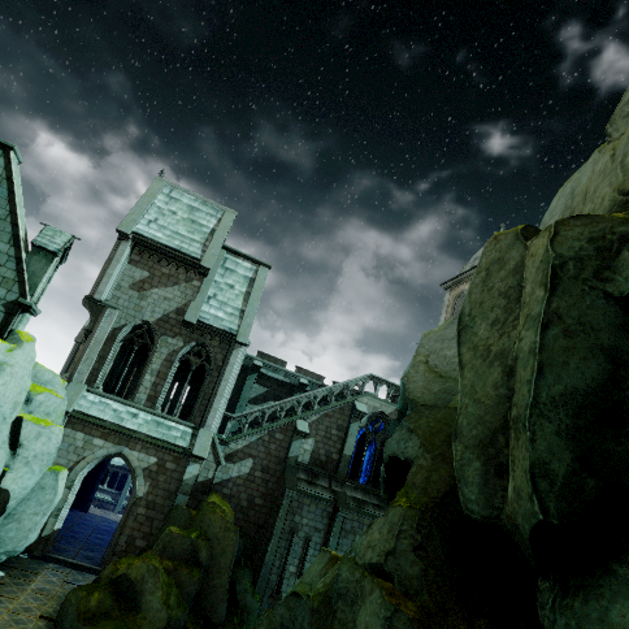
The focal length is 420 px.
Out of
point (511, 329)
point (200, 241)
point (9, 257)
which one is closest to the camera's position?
point (511, 329)

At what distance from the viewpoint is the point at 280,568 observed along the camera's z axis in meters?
20.5

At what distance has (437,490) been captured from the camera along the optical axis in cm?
857

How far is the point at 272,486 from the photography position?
22.5 meters

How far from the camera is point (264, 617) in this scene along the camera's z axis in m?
9.88

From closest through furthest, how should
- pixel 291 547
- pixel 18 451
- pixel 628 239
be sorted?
pixel 628 239 < pixel 18 451 < pixel 291 547

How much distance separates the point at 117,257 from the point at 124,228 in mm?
1704

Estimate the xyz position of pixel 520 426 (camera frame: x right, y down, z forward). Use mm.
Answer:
(2748, 1545, 5840)

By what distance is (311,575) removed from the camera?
9780 millimetres

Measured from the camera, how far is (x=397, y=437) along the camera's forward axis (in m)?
10.5

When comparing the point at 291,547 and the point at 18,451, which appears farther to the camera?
the point at 291,547

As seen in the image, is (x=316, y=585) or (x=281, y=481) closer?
(x=316, y=585)

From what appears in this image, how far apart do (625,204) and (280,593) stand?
21743mm

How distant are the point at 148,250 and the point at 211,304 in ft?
15.2

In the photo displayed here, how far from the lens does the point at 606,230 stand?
20.2 ft

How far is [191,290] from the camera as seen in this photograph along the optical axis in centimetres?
2329

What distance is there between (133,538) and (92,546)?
418cm

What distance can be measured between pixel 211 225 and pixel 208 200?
2238 mm

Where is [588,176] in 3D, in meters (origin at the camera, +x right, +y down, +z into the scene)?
(5.32, -2.69, 8.90)

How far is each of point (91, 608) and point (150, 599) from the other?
1.83 meters

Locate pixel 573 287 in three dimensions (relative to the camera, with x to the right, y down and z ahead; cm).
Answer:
(350, -34, 607)

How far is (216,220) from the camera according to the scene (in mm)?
26479
